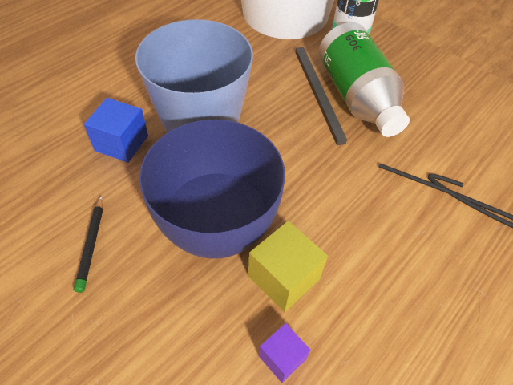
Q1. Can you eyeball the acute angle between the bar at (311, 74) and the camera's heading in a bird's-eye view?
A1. 16°.

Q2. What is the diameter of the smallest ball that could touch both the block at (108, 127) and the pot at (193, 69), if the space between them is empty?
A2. 1 centimetre.

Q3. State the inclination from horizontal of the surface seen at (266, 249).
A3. 0°.

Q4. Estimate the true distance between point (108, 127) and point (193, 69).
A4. 12 centimetres.

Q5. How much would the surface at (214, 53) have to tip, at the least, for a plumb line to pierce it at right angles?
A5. 81°.

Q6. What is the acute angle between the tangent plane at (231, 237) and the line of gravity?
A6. 1°.

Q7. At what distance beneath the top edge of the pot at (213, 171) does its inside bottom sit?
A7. 6 centimetres.

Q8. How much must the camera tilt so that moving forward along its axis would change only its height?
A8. 35°.

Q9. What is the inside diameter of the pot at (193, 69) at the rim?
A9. 10 centimetres.

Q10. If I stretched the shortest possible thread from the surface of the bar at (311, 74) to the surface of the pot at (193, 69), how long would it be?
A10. 9 centimetres.

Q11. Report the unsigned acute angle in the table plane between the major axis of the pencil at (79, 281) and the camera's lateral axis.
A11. 90°.

